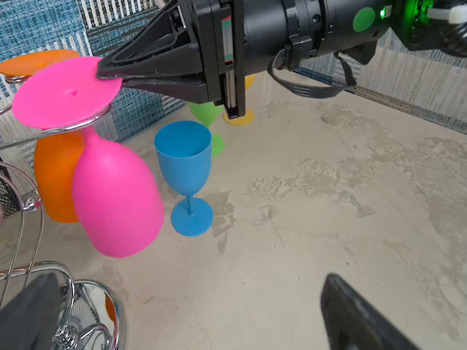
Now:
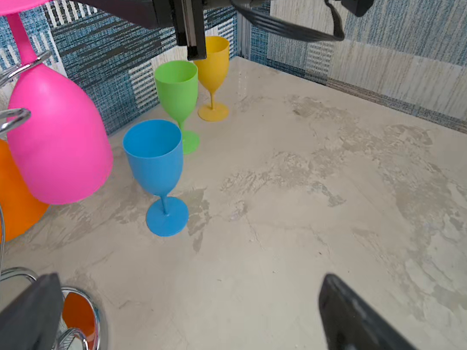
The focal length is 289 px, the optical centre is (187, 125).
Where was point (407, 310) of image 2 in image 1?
[441, 328]
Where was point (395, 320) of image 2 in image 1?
[427, 337]
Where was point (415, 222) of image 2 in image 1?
[449, 238]
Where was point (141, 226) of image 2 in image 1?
[166, 225]
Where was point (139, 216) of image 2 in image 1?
[164, 215]
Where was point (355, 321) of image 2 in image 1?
on the gripper
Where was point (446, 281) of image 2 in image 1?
out of view
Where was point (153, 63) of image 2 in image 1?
hidden
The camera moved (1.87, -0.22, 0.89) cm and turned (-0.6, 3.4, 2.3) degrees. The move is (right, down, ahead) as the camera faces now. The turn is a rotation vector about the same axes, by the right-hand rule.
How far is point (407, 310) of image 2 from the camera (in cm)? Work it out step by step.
Same point in image 1: (441, 328)
Lens distortion: small, but non-square pixels can throw off triangulation
Estimated depth ≈ 36.5 cm
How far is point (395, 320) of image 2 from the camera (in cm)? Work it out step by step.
Same point in image 1: (427, 337)
Lens distortion: small, but non-square pixels can throw off triangulation
Estimated depth ≈ 35.9 cm
